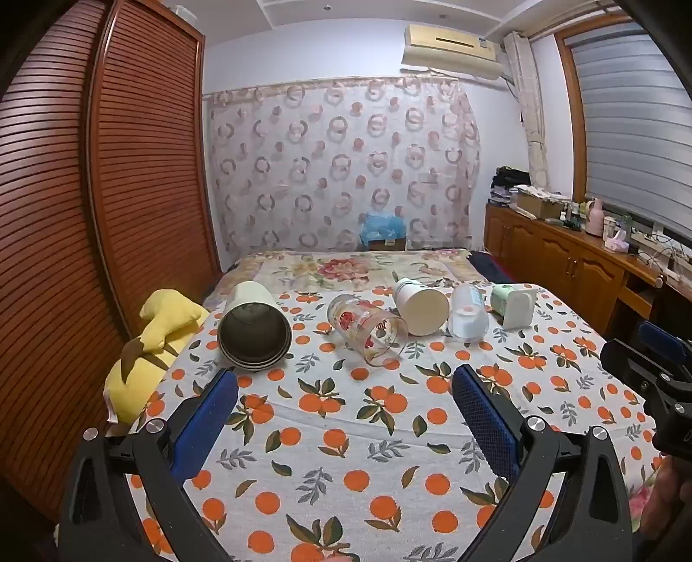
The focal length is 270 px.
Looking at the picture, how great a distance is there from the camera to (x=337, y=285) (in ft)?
3.96

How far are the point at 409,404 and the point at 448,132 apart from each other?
2282 millimetres

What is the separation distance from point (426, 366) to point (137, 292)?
2.952 ft

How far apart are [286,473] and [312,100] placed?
7.608ft

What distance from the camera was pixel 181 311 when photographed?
1.844ft

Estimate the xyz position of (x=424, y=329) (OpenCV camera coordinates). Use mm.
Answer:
(111, 50, 361)

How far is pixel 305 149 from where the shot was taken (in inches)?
75.46

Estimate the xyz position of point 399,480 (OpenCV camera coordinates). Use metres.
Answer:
(0.045, 0.155, 0.180)

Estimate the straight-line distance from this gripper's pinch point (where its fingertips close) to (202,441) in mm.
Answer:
78

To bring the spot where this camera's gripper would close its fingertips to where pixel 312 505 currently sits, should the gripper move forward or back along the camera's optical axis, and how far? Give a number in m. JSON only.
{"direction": "forward", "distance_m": 0.031}

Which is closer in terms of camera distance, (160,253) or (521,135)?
(160,253)

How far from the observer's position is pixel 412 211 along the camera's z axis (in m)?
2.14

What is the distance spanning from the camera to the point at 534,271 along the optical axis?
1.51m

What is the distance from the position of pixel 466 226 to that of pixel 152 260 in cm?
229.5

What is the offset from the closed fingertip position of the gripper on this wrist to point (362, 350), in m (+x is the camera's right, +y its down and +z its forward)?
(0.019, 0.029, 0.166)

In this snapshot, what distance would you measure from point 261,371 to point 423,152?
7.132 ft

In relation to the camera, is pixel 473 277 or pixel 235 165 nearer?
pixel 473 277

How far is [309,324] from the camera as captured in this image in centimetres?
40.8

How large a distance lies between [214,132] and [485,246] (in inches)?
104.57

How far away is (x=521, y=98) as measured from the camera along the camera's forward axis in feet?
4.58

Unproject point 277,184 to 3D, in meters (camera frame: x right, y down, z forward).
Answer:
(-0.566, -0.912, 2.030)

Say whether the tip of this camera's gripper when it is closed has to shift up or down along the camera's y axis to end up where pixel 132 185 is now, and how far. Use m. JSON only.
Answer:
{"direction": "up", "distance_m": 0.407}

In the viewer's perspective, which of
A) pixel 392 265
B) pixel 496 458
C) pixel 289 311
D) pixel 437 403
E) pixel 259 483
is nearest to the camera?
pixel 496 458

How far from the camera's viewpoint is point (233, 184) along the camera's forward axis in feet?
6.57

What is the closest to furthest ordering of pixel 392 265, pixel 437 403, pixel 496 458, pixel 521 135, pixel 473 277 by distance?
pixel 496 458, pixel 437 403, pixel 473 277, pixel 392 265, pixel 521 135

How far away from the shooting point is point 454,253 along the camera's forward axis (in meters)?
1.53
